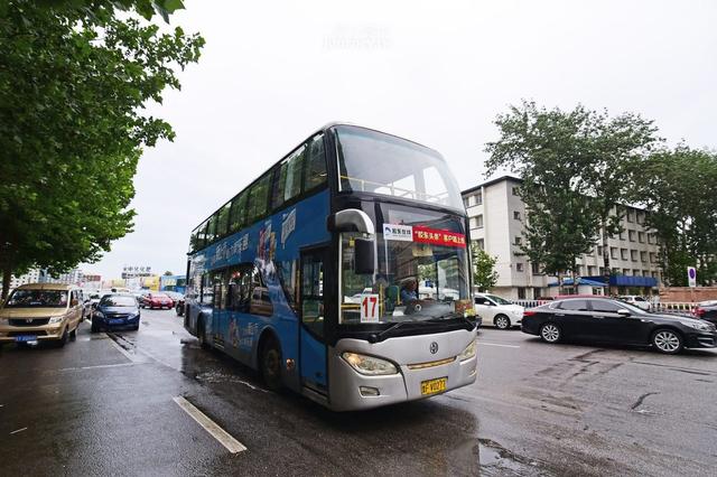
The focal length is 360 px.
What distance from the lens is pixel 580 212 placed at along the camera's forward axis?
2878 cm

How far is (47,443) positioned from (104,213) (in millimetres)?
16396

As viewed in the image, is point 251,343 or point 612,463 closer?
point 612,463

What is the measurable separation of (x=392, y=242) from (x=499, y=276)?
35.7 metres

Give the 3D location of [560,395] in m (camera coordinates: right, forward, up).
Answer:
(3.26, 5.85, -2.54)

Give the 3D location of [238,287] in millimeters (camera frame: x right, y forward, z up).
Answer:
(-2568, 7746, -1039)

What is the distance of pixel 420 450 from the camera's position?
151 inches

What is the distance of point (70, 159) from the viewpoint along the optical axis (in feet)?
22.8

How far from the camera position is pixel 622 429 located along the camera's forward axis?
4422mm

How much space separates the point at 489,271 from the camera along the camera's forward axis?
101 feet

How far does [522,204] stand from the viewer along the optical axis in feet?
127

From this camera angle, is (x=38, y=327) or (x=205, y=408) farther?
(x=38, y=327)

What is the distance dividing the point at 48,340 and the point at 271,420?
11.1 metres

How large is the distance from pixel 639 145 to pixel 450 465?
3485 centimetres

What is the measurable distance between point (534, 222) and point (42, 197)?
31.4m

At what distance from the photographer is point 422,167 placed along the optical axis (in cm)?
558

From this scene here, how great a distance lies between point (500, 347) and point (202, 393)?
834cm

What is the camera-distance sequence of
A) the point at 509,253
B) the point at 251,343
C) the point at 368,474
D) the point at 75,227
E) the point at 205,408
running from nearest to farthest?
the point at 368,474, the point at 205,408, the point at 251,343, the point at 75,227, the point at 509,253

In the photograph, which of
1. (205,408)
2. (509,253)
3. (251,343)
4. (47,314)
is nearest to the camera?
(205,408)

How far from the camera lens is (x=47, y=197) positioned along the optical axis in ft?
36.6

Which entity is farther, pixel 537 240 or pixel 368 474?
pixel 537 240

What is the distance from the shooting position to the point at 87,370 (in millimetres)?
7902

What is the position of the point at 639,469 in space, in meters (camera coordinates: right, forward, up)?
(2.64, 3.41, -2.17)
